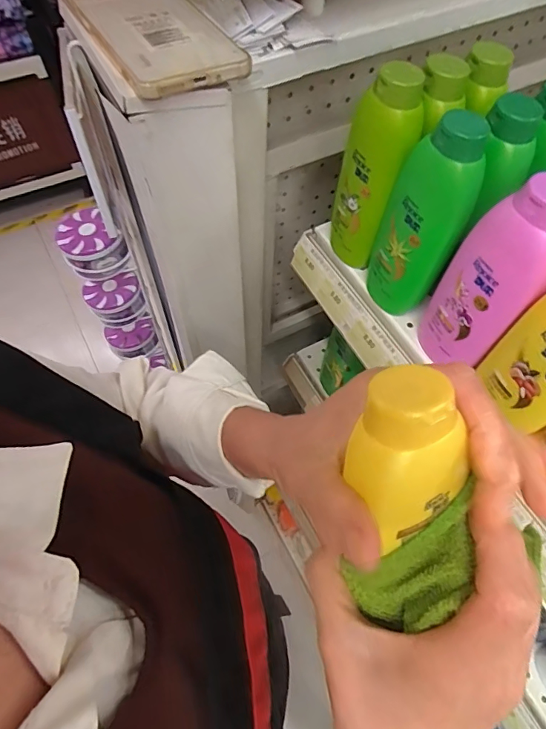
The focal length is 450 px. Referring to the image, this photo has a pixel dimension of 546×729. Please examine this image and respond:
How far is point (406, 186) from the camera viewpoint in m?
0.324

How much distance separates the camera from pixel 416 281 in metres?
0.363

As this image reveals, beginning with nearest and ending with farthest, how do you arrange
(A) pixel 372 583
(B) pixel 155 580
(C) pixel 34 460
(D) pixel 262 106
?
(A) pixel 372 583
(C) pixel 34 460
(B) pixel 155 580
(D) pixel 262 106

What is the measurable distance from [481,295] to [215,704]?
0.971 feet

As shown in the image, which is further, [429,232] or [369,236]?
[369,236]

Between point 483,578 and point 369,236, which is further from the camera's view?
point 369,236

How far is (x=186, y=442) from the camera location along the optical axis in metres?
0.329

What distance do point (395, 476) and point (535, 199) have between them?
0.600ft

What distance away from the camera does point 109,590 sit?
0.772ft

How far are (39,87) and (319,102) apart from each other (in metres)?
1.742

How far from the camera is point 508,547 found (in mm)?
170

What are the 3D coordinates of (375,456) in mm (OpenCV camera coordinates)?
(39, 35, 172)

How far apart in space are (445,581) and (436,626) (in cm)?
1.9

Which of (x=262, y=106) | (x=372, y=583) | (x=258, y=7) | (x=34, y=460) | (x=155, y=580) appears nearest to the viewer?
(x=372, y=583)

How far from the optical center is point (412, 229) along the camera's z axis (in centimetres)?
33.4

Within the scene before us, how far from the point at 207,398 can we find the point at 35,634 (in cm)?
18.0

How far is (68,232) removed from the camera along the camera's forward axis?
1.547 feet

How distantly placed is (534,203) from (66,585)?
299 millimetres

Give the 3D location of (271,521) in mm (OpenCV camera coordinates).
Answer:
(-3, 489, 1414)

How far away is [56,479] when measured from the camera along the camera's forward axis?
216mm

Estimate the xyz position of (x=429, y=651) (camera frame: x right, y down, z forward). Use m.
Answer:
(0.063, 0.116, 0.184)

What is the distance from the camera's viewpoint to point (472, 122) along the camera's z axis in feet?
0.903

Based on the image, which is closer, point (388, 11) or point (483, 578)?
point (483, 578)
